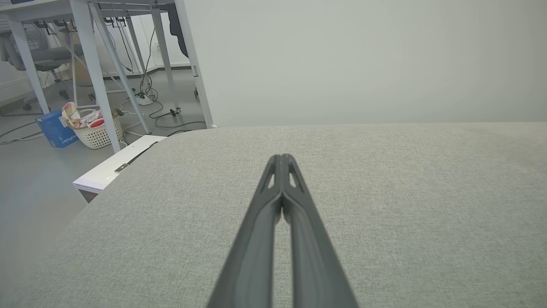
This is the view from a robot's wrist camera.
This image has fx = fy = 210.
Q1. camera to the basket at <96, 131> distance pls
A. 121.0 centimetres B. 185.2 centimetres
A1. A

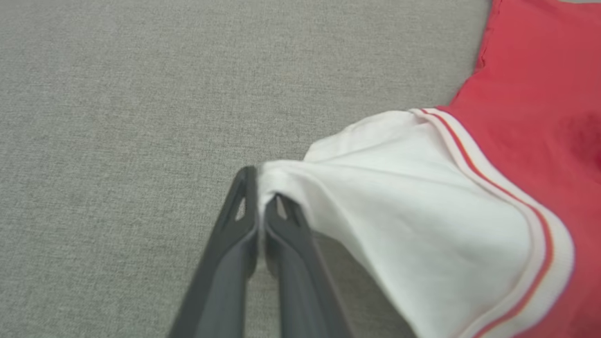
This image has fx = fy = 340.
Q2. camera to pixel <104, 23> distance pls
A. 26.3 centimetres B. 45.4 centimetres
A2. A

